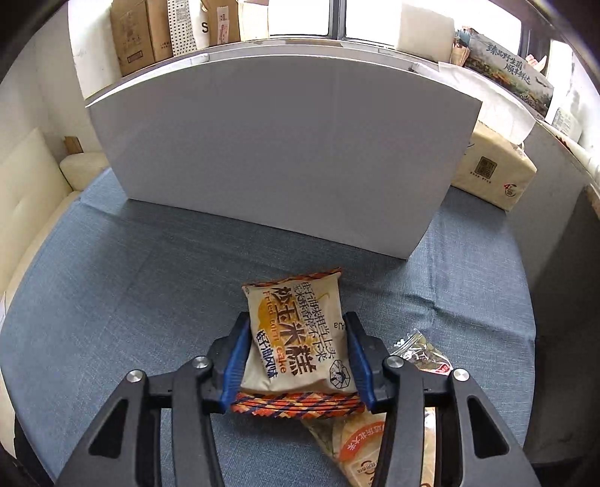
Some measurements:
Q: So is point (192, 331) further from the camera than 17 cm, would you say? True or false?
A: false
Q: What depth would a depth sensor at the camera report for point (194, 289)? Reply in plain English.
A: The camera is 14.3 cm from point (194, 289).
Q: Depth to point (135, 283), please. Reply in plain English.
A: The camera is 14.4 cm from point (135, 283).
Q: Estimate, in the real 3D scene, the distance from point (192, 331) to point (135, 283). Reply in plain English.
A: Best guess: 6.6 cm.
